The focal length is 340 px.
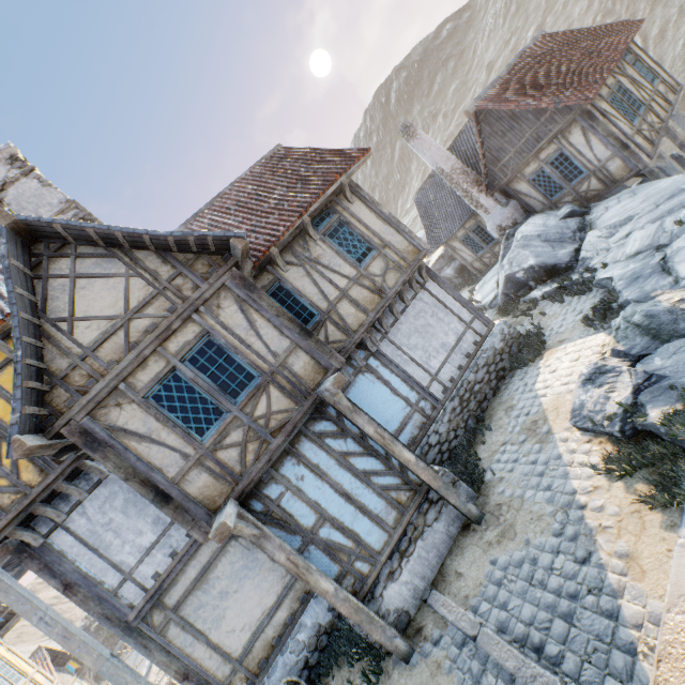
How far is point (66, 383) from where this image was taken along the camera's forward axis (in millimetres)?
5855

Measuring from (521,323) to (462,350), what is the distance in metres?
2.95

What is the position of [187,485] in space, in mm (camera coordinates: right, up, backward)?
(-2676, -2472, -5926)

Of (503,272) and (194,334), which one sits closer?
(194,334)

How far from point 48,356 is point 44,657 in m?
26.3

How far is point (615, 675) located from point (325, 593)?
3.89m

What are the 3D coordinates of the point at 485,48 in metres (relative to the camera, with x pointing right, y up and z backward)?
(30.43, 62.57, -72.94)

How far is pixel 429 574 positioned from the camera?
22.0 ft

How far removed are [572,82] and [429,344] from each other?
10867 mm

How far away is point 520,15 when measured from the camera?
60.9 metres

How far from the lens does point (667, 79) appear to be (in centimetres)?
1380

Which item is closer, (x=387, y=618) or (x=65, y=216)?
(x=387, y=618)

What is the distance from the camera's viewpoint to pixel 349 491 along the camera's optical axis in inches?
265

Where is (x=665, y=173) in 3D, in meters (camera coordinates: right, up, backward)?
(13.69, 7.15, -14.53)

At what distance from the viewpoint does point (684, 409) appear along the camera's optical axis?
4430 mm

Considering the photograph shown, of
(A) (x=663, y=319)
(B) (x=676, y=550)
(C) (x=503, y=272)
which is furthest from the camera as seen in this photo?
(C) (x=503, y=272)

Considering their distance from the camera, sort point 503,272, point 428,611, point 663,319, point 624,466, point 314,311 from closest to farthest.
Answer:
point 624,466, point 663,319, point 428,611, point 314,311, point 503,272

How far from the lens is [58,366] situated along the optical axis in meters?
5.88

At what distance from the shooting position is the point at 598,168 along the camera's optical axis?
12398 mm

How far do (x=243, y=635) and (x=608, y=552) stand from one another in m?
7.34

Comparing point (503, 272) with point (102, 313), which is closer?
point (102, 313)

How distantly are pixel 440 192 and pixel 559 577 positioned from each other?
18411 mm

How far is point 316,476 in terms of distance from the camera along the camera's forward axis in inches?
262
